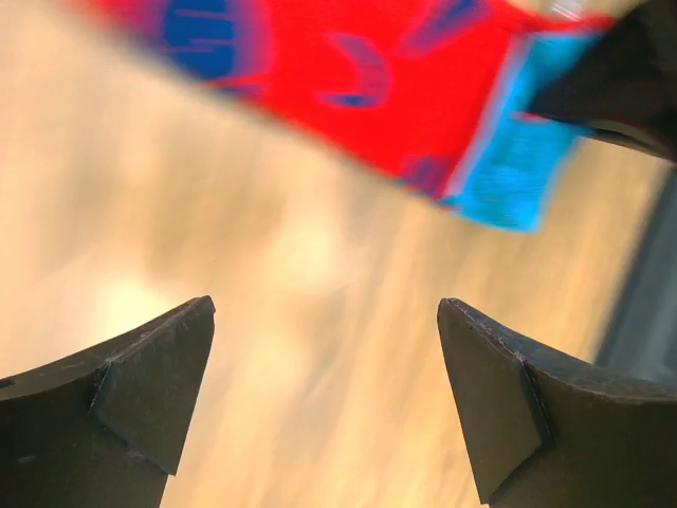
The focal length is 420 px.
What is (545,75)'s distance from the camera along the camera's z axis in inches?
9.81

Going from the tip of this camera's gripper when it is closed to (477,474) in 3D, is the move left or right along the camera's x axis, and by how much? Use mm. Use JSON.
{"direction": "right", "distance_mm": 43}

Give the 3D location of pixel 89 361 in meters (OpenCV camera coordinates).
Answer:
(-0.054, 0.022, 0.088)

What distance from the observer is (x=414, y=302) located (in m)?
0.284

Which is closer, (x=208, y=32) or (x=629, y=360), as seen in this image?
(x=208, y=32)

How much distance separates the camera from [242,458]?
10.56 inches

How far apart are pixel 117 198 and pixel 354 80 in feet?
0.477

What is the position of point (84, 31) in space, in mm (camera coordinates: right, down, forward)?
(-122, -109, 194)

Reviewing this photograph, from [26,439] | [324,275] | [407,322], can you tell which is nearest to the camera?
[26,439]

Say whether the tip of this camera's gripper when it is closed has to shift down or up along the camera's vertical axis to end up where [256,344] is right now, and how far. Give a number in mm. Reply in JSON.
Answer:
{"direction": "down", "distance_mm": 36}

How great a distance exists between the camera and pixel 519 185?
261mm

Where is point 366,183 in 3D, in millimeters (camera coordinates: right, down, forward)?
(15, -47, 255)

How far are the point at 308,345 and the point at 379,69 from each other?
0.570ft

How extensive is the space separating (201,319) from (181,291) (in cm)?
10.4

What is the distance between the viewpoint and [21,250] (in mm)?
206

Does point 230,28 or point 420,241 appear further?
point 420,241

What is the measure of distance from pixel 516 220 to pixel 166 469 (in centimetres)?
23.9

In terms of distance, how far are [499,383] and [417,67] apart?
21.0 centimetres

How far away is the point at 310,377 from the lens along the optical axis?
271 millimetres

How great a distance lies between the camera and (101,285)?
0.220 m

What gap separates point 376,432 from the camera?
0.975 feet

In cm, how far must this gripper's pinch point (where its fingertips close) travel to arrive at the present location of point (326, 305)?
11.5

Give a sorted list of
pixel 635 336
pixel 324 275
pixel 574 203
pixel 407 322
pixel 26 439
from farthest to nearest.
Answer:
1. pixel 635 336
2. pixel 574 203
3. pixel 407 322
4. pixel 324 275
5. pixel 26 439

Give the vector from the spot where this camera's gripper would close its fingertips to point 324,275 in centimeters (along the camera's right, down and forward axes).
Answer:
(-0.5, -0.6, 11.0)

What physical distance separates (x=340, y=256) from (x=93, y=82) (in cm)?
15.9

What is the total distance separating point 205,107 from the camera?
0.715 feet

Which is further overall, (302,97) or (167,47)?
(302,97)
